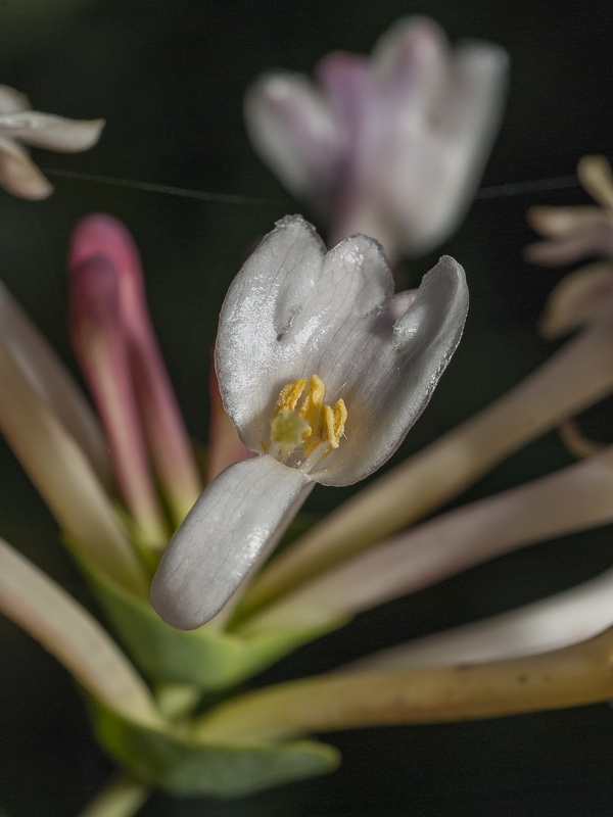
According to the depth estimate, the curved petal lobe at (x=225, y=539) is 0.06 metres from the camera.
